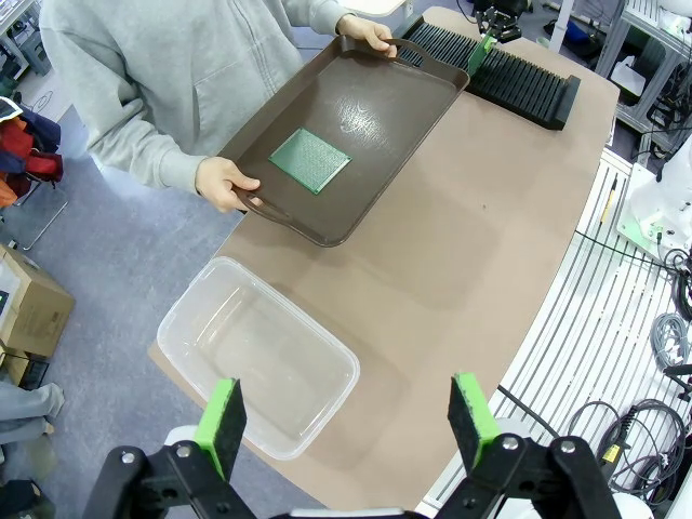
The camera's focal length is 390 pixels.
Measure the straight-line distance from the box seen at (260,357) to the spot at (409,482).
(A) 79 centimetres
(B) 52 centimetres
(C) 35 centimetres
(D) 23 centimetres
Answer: (C)
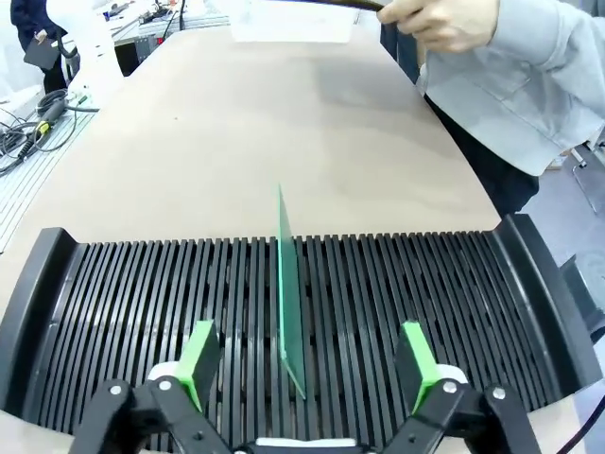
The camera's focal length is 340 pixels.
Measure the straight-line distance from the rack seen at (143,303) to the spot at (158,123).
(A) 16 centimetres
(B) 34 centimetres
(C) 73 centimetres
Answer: (B)
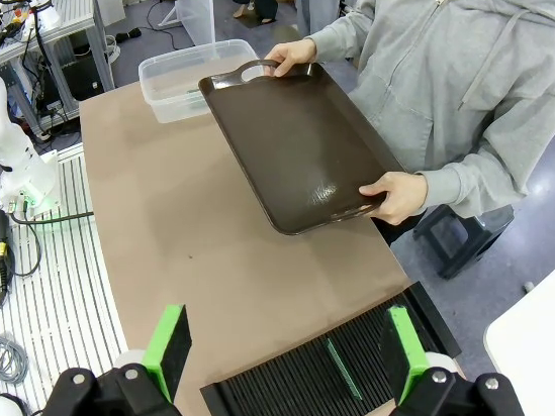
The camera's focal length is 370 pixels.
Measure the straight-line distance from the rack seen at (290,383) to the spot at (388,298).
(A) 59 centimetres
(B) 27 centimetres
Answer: (B)
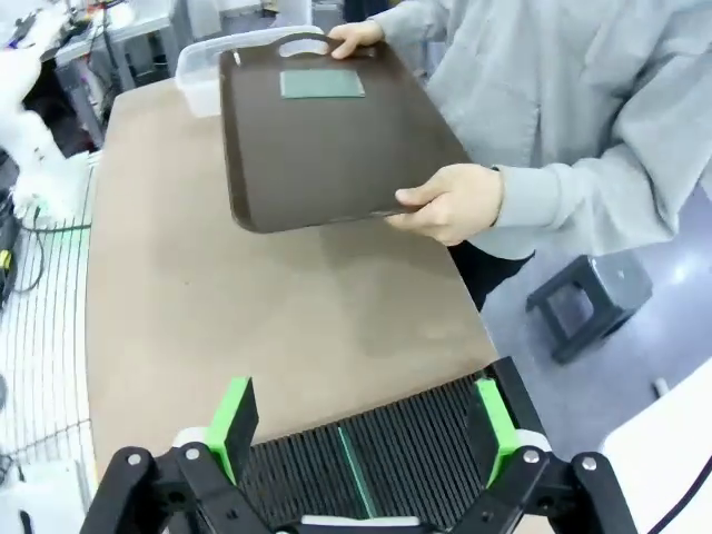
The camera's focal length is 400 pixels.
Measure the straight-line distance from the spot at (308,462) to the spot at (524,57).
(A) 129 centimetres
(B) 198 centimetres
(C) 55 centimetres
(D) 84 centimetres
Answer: (C)
